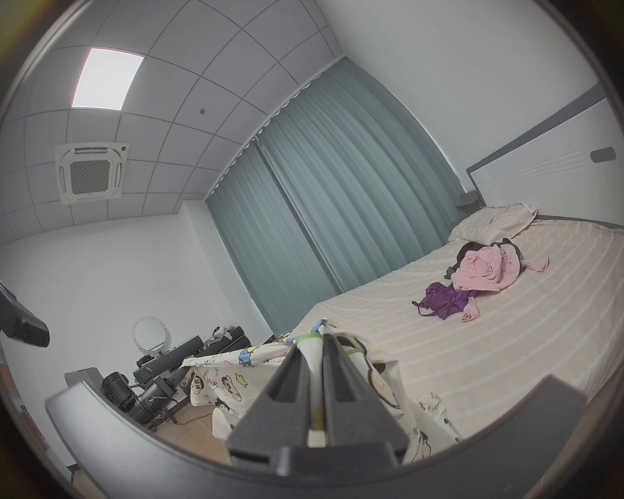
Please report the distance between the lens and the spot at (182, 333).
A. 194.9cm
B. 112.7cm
A
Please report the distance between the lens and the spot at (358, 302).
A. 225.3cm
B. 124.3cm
B
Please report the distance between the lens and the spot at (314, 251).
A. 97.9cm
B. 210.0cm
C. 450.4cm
B
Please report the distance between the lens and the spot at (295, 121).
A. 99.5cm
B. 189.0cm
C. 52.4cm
B
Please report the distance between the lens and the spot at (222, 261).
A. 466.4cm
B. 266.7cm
B
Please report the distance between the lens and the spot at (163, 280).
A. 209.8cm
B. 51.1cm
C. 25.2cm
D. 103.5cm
A
